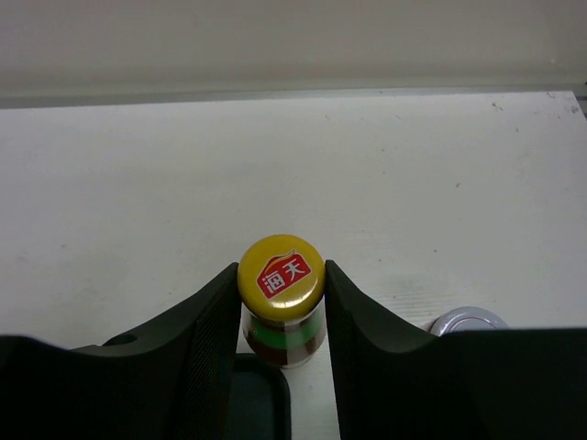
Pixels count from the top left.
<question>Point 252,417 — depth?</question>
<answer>32.0 cm</answer>
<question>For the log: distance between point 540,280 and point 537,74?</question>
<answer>29.6 cm</answer>
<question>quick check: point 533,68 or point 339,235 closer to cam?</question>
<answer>Point 339,235</answer>
